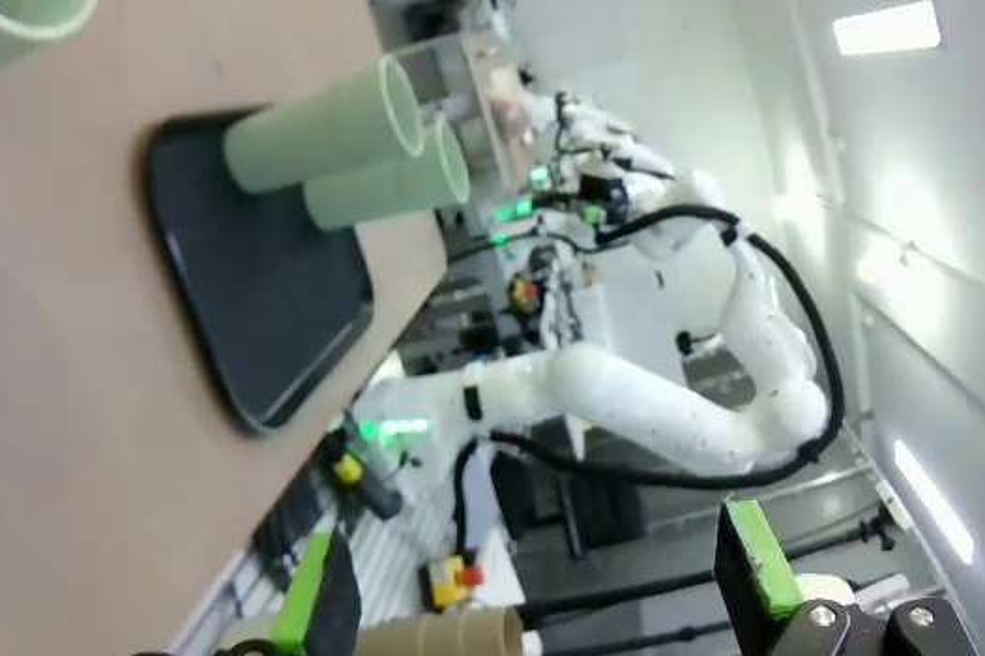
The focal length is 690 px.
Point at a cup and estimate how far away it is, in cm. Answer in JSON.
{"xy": [431, 180], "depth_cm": 67.2}
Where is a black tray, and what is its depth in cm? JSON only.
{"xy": [276, 293], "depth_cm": 59.7}
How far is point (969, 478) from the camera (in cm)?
260.8
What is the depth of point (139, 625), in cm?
32.9
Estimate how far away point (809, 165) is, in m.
3.98
